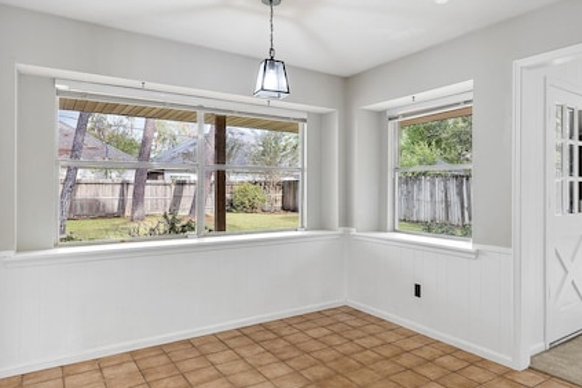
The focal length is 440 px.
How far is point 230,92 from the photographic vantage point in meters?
4.11

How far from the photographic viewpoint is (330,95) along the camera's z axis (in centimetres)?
473

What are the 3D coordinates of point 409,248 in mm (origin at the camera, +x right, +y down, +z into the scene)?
(1105, 503, 4008)

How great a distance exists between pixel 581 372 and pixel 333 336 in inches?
74.6

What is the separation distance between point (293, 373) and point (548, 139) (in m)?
2.61

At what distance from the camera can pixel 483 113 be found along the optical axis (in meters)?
3.29

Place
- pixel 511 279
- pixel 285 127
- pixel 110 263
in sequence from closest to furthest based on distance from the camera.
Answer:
pixel 511 279, pixel 110 263, pixel 285 127

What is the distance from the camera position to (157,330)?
3822 mm

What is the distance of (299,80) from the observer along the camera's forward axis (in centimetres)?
450

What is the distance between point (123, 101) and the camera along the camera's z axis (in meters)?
3.95

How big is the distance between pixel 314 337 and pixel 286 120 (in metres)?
2.28

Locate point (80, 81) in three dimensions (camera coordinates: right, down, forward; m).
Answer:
(-1.68, -0.91, 3.72)

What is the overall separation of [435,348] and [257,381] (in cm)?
146

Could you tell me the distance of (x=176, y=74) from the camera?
386 centimetres

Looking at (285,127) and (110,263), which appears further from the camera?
(285,127)

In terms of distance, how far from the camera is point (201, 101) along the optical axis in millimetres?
4282

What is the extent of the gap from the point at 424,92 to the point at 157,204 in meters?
2.65

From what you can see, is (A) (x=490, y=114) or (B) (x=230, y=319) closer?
(A) (x=490, y=114)

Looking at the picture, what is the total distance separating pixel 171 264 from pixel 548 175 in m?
3.16

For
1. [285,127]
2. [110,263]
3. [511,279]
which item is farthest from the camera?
[285,127]

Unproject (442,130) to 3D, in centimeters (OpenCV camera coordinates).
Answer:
(152, -64, 425)

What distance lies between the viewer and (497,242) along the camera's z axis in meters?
3.20
